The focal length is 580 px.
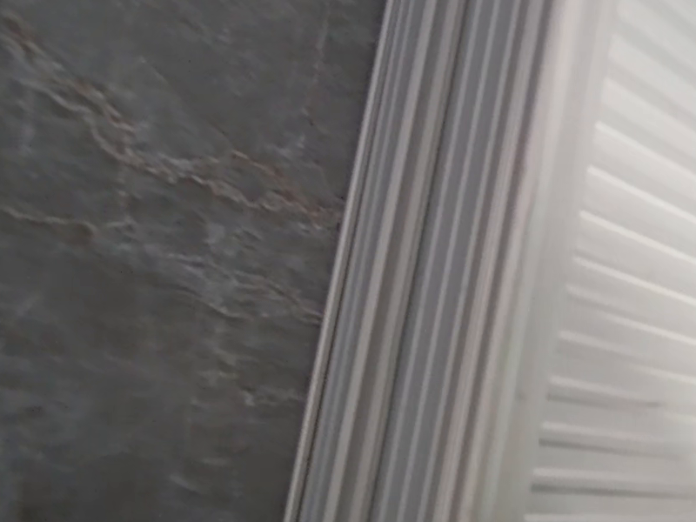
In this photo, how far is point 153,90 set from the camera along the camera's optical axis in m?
0.111

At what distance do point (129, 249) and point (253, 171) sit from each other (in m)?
0.024

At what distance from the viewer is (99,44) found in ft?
0.358

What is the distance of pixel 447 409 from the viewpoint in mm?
75

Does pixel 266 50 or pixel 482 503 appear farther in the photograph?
pixel 266 50

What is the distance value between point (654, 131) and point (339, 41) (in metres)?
0.067

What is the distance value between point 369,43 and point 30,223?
0.212 ft

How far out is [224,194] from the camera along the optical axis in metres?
0.114

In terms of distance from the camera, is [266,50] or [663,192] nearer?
[663,192]

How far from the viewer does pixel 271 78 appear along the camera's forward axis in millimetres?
117

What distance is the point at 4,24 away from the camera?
0.106 meters

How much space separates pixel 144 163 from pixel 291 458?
0.055 meters

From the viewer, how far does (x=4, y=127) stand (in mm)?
105

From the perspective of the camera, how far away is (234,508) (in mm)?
113

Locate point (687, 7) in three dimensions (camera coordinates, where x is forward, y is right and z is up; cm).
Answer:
(7.4, 4.6, 3.3)

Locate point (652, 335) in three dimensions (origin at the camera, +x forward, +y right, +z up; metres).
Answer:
(0.074, 0.042, -0.009)

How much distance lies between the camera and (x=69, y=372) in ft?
0.348

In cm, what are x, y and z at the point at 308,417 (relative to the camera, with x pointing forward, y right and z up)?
(11.6, -0.7, -2.8)

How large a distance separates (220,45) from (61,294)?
1.83 inches
